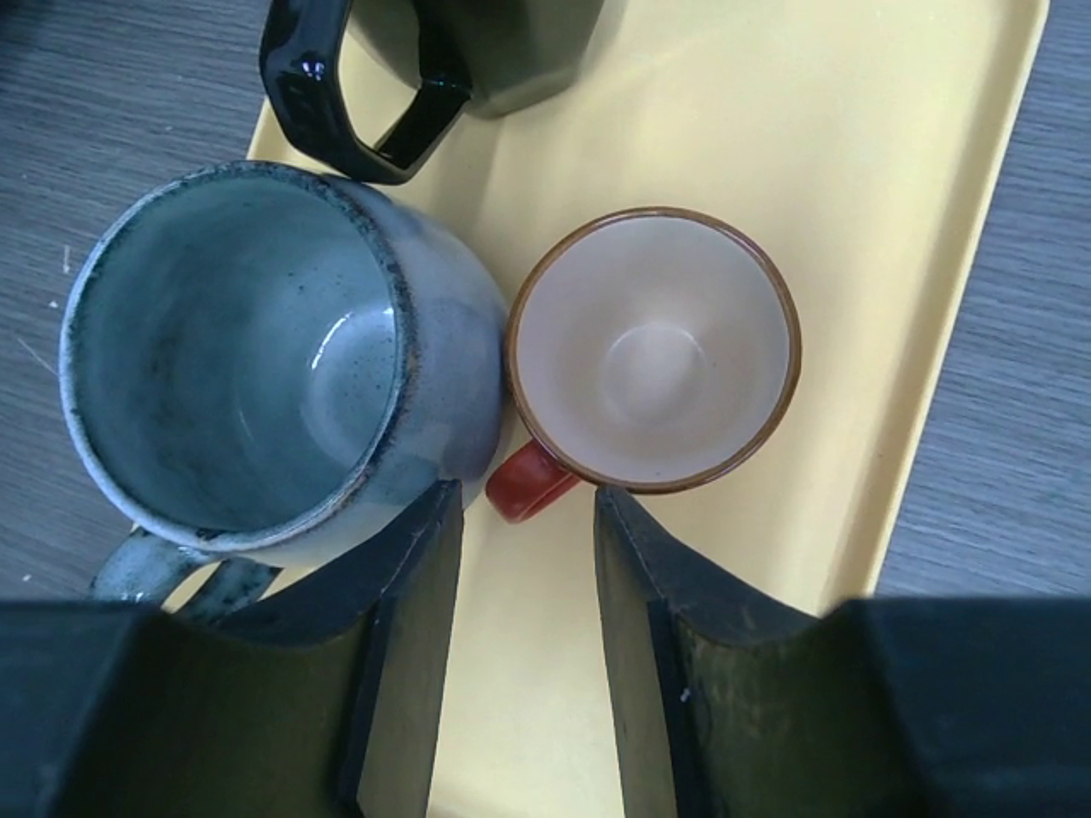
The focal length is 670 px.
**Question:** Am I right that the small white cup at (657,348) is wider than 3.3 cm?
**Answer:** yes

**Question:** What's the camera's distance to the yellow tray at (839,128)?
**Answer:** 19.2 cm

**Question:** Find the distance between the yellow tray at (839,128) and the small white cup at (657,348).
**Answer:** 8.4 cm

